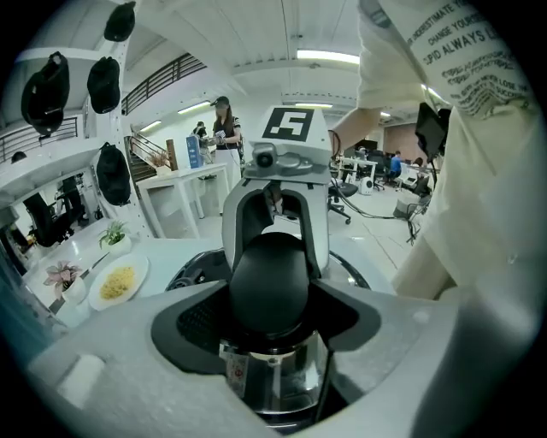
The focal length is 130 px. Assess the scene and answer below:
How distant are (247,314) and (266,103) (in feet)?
15.044

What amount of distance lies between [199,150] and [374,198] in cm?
333.2

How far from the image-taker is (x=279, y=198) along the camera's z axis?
0.542 ft

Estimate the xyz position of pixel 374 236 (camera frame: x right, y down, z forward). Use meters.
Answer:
(1.241, 0.238, 1.279)

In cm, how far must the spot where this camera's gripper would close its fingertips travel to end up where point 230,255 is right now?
4.7

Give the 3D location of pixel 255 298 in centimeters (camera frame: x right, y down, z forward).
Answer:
(-0.8, 4.7, 6.8)

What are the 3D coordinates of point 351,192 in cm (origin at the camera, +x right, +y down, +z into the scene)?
(97.5, -29.1, 138.0)

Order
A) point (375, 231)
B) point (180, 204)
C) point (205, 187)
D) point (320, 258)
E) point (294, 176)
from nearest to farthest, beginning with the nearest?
point (320, 258) < point (294, 176) < point (180, 204) < point (375, 231) < point (205, 187)

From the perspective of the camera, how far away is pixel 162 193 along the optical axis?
120.6 centimetres

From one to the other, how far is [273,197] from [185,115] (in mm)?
5252

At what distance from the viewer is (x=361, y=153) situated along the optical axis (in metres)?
2.916

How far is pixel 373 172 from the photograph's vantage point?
274.8cm

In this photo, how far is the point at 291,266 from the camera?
87 millimetres

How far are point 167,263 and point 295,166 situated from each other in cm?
28.4

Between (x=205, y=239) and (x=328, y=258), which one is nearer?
(x=328, y=258)

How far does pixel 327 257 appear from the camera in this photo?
3.98 inches

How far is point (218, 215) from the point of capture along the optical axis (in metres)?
1.930

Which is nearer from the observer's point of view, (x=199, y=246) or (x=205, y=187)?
(x=199, y=246)

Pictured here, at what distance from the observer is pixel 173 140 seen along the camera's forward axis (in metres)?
2.773

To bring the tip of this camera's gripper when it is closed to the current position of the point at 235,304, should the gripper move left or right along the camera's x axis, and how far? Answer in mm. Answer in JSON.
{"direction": "left", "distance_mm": 28}

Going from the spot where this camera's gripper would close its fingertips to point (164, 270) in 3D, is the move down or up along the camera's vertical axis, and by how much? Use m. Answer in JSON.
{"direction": "down", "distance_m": 0.048}

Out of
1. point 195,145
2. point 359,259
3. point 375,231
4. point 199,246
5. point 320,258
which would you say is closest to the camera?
point 320,258

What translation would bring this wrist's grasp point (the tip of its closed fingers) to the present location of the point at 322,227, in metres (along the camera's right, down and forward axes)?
(0.040, -0.043, 0.003)

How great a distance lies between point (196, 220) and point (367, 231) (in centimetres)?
234.1

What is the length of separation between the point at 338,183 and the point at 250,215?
169.6 centimetres

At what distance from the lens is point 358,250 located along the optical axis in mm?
226

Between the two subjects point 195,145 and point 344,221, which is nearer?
point 195,145
